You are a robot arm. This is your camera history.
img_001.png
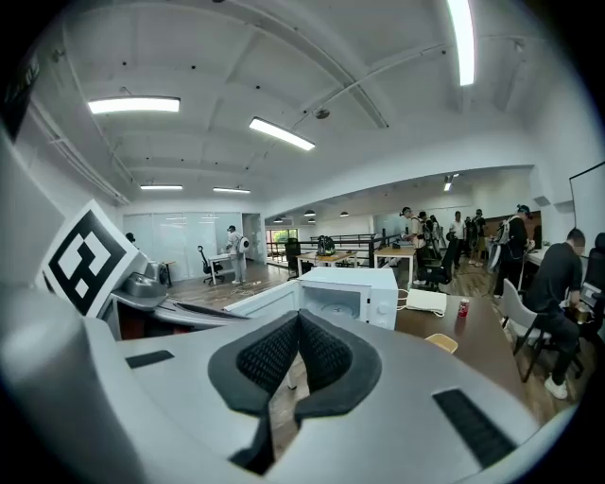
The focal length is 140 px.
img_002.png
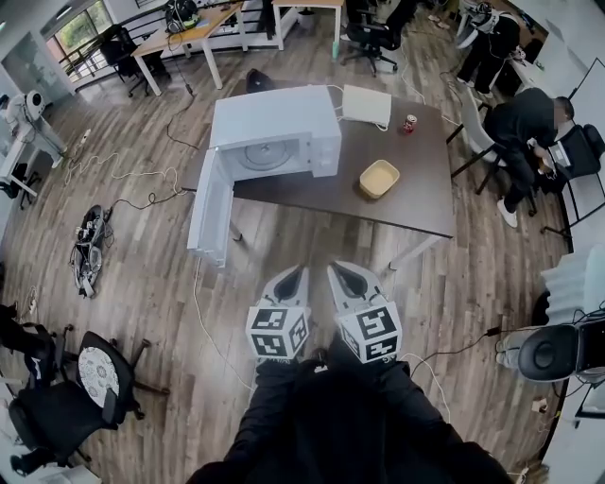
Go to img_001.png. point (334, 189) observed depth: 3.4 metres
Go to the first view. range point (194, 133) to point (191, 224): 2.9 metres
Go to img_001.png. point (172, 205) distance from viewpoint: 3.7 metres
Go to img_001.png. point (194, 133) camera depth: 2.3 metres
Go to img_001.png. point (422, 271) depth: 1.9 metres
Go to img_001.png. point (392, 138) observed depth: 2.2 metres
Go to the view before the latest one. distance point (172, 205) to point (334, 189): 5.1 metres
